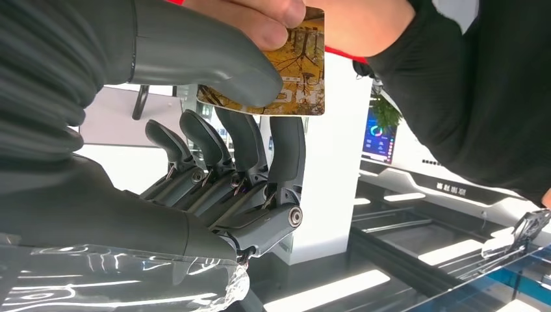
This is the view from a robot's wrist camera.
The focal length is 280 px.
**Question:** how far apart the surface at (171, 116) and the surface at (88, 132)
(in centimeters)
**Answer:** 22.6

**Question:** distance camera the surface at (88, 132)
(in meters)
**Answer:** 0.705

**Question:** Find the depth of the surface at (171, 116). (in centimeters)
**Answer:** 84.9

